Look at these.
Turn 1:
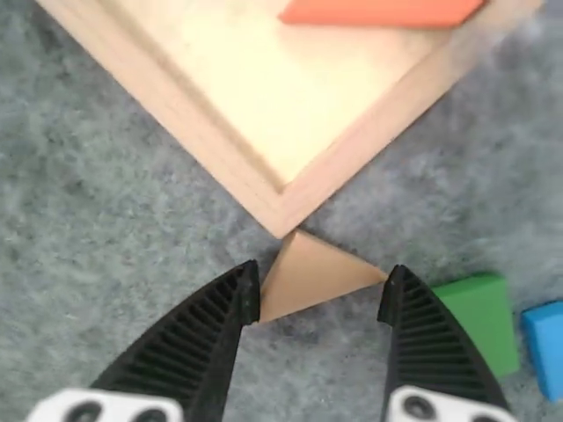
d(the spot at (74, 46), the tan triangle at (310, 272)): 4 inches
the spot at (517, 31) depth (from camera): 5 inches
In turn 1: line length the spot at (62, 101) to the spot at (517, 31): 5 inches
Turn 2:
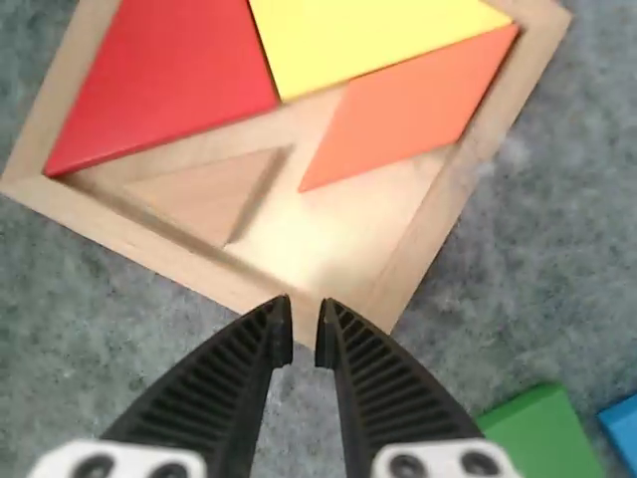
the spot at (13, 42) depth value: 5 inches
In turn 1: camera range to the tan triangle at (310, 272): 5 inches
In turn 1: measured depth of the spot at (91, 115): 4 inches
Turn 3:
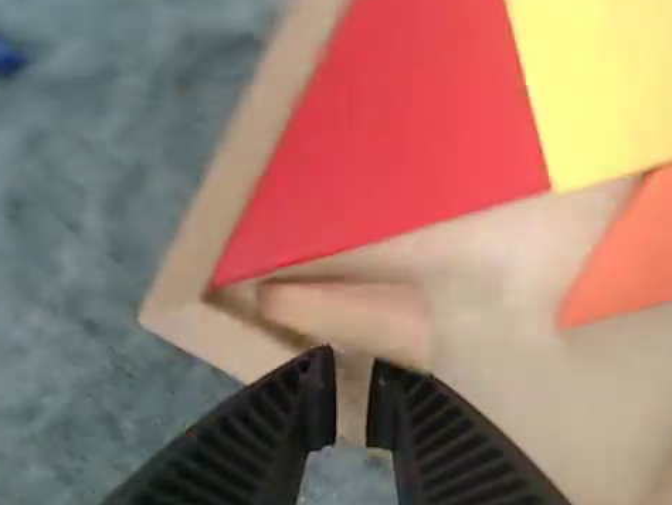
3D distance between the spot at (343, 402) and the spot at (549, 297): 2 inches
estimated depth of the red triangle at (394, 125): 5 inches
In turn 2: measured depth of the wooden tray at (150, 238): 5 inches
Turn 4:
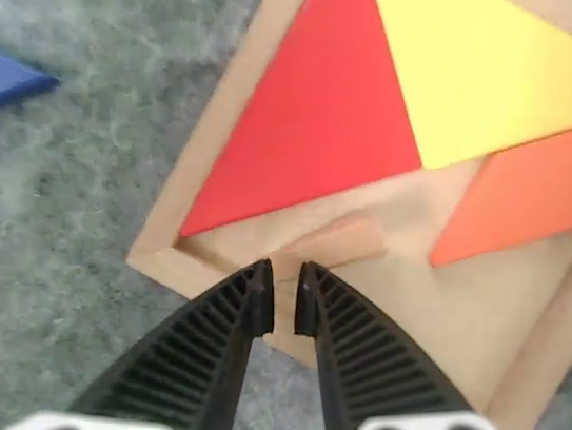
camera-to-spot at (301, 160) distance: 5 inches
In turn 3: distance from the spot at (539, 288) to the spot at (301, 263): 2 inches
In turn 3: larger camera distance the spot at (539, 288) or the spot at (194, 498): The spot at (539, 288)
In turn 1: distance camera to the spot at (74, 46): 4 inches
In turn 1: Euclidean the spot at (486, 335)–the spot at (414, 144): 3 inches
